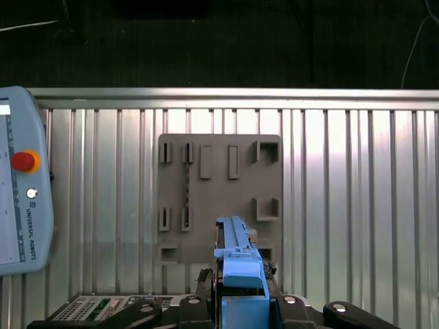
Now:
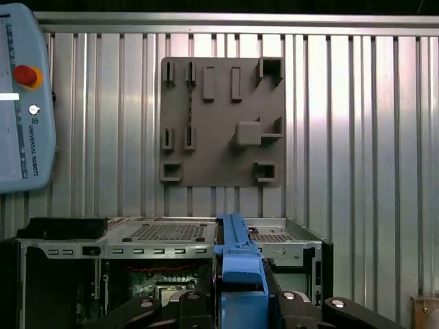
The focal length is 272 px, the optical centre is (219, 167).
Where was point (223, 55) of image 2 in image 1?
[220, 132]
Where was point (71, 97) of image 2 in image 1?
[69, 174]
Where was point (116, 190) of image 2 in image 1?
[114, 267]
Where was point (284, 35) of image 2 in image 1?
[281, 109]
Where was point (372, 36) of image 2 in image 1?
[369, 110]
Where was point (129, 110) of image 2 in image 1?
[126, 187]
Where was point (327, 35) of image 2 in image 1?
[324, 110]
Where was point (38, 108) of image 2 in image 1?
[35, 191]
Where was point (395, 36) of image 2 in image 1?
[391, 110]
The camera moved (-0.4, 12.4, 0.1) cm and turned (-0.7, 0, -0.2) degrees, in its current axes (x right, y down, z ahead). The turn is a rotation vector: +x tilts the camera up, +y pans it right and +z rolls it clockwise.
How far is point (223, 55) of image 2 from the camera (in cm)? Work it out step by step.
In image 1: (220, 132)
Lens distortion: small
Without the rotation = (220, 132) rotated by (0.7, 0, 0.2) degrees = (220, 129)
Shift in y = 129 - 55 = 74 px
Pixels from centre = 129 - 167 = -38 px
Depth = (focal length * move down - pixels from centre * move ahead) / shift = (272 * 12.4 - (-38) * 0.1) / 74 = (3372.8 - (-3.8)) / 74 = 3376.6 / 74 = 45.6 cm
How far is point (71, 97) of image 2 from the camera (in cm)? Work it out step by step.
In image 1: (69, 174)
Lens distortion: small
Without the rotation = (69, 174) rotated by (0.7, 0, 0.2) degrees = (69, 170)
Shift in y = 170 - 97 = 73 px
Pixels from centre = 170 - 167 = 3 px
Depth = (focal length * move down - pixels from centre * move ahead) / shift = (272 * 12.4 - 3 * 0.1) / 73 = (3372.8 - 0.3) / 73 = 3372.5 / 73 = 46.2 cm
